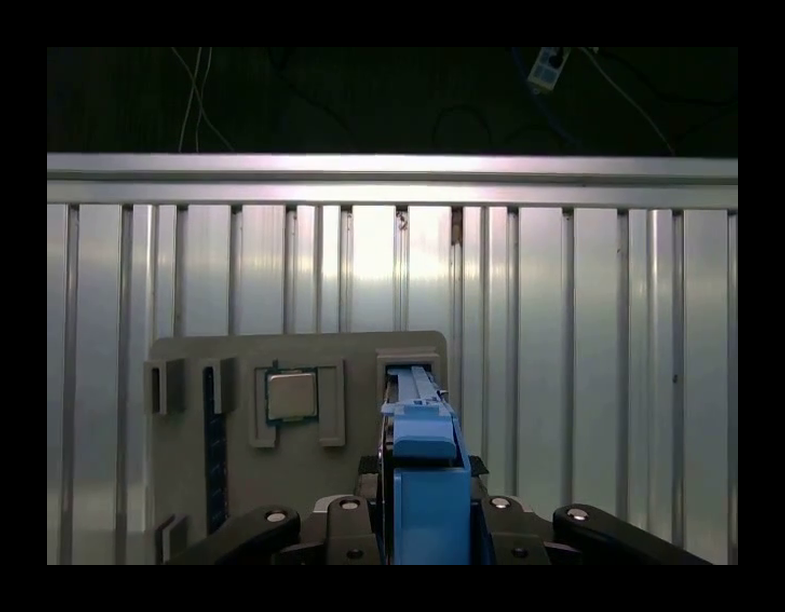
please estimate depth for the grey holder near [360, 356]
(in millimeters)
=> ~298 millimetres
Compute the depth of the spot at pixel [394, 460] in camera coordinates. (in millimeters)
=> ~126 millimetres
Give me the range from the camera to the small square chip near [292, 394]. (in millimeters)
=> ~288 millimetres
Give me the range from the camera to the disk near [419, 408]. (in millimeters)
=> ~141 millimetres
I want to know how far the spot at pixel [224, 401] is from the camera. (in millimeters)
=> ~279 millimetres
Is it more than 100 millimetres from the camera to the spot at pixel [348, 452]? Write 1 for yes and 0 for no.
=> 1
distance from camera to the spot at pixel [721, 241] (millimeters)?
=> ~308 millimetres
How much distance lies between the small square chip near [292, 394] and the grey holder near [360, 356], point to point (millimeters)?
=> ~53 millimetres
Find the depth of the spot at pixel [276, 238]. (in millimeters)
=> ~310 millimetres
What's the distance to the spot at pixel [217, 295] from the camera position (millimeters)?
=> ~310 millimetres
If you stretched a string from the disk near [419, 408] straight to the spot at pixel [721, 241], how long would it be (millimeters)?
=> ~297 millimetres
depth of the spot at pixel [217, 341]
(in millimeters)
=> ~299 millimetres
